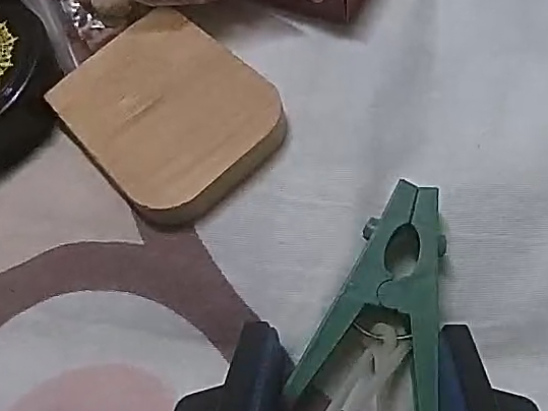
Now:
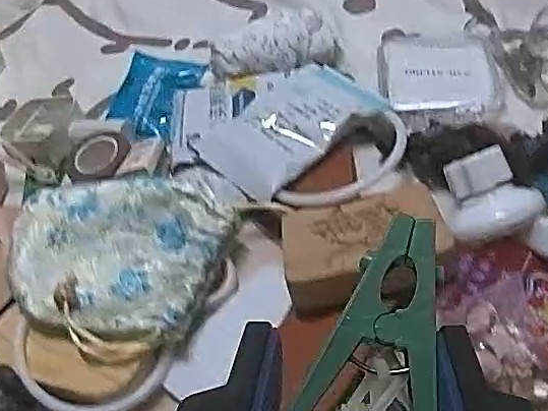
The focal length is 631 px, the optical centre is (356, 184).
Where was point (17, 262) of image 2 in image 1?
out of view
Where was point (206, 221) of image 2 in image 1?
out of view
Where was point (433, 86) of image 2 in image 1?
out of view
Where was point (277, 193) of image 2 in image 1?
out of view
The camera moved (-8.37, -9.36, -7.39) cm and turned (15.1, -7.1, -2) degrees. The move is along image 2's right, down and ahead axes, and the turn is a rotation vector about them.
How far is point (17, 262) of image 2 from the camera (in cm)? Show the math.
In image 1: out of view, so can't triangulate
Estimated depth ~ 27.9 cm
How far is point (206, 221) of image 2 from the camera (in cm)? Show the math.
In image 1: out of view, so can't triangulate
Estimated depth ~ 30.6 cm
